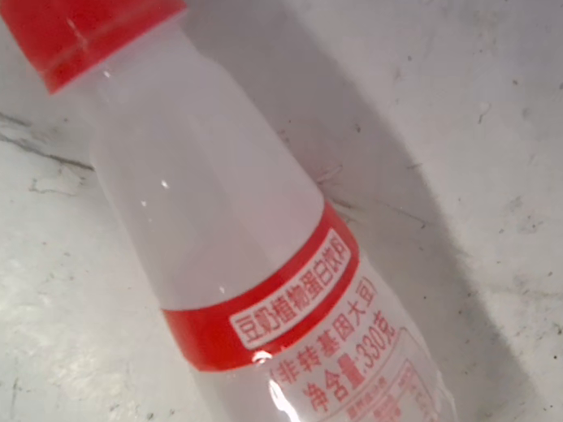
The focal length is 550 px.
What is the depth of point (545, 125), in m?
0.158
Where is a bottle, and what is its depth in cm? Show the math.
Position in the image: (319, 380)
Edges: (191, 364), (370, 261)
Span in the image = sqrt((370 - 191)^2 + (364 - 261)^2) = 207 px
Real span: about 4.2 cm
Distance = focal length * real span / span in the image = 550 * 4.2 / 207 = 11.2 cm
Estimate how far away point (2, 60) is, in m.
0.114
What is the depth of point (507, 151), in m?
0.157
